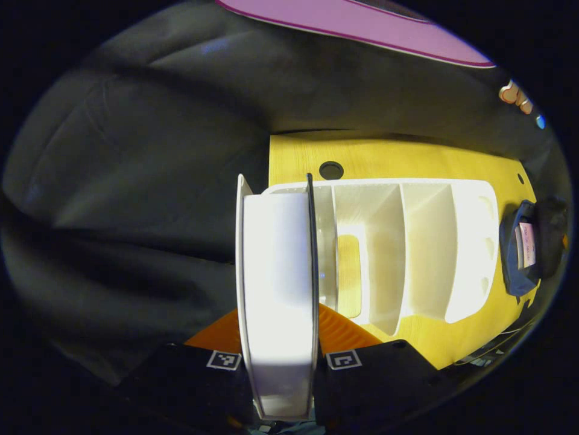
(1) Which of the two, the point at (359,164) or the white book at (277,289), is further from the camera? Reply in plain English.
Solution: The point at (359,164) is the more distant one.
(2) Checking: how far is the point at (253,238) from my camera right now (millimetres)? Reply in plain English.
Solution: It's roughly 98 millimetres from the lens.
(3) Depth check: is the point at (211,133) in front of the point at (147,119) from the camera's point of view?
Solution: No
